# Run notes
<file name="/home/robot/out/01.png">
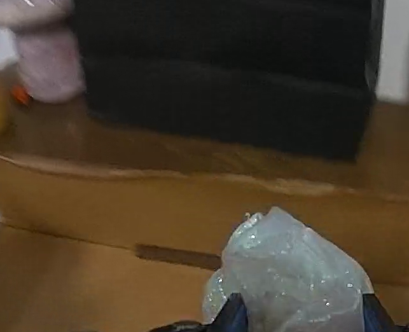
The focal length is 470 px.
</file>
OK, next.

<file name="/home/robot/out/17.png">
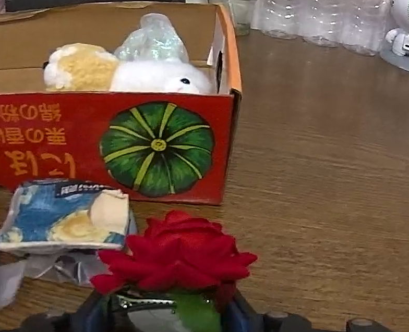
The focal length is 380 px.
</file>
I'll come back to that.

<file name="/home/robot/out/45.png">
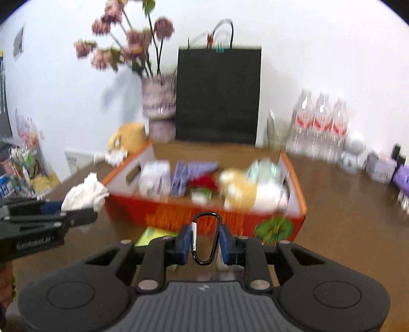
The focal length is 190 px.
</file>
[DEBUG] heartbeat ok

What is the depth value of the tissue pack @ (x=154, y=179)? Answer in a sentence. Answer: Measured from the camera, the tissue pack @ (x=154, y=179) is 37.1 cm away.
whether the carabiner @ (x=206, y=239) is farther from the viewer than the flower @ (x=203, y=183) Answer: No.
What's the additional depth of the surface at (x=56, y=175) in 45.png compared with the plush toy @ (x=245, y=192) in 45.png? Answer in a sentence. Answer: Relative to the camera, the surface at (x=56, y=175) in 45.png is deeper than the plush toy @ (x=245, y=192) in 45.png by 100.8 cm.
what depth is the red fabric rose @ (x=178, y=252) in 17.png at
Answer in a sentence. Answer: The red fabric rose @ (x=178, y=252) in 17.png is at a depth of 12.2 cm.
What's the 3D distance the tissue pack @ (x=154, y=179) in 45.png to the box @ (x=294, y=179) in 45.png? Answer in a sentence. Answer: From the tissue pack @ (x=154, y=179) in 45.png to the box @ (x=294, y=179) in 45.png it is 26.5 cm.
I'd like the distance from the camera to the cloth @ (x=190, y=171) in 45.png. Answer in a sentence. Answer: The camera is separated from the cloth @ (x=190, y=171) in 45.png by 37.3 cm.
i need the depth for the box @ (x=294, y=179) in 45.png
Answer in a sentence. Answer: Along the camera's viewing axis, the box @ (x=294, y=179) in 45.png is 31.6 cm out.
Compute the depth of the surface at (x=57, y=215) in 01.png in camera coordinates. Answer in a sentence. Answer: The estimated depth of the surface at (x=57, y=215) in 01.png from the camera is 31.7 cm.
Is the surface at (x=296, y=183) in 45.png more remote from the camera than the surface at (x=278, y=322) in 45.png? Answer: Yes.
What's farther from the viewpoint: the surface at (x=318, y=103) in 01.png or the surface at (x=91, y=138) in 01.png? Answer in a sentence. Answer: Depth comparison of the surface at (x=318, y=103) in 01.png and the surface at (x=91, y=138) in 01.png: the farther is the surface at (x=91, y=138) in 01.png.
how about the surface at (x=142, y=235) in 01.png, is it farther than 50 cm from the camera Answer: No.
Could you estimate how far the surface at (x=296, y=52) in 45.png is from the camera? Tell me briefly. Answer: The surface at (x=296, y=52) in 45.png sits 44.5 cm from the camera.
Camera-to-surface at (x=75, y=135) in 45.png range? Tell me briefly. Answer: The surface at (x=75, y=135) in 45.png sits 97.5 cm from the camera.
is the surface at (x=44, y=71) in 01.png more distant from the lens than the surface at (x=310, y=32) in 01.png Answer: Yes.
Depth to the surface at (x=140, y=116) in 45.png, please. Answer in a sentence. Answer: Along the camera's viewing axis, the surface at (x=140, y=116) in 45.png is 76.0 cm out.
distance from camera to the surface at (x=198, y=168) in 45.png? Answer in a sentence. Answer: The camera depth at the surface at (x=198, y=168) in 45.png is 39.1 cm.
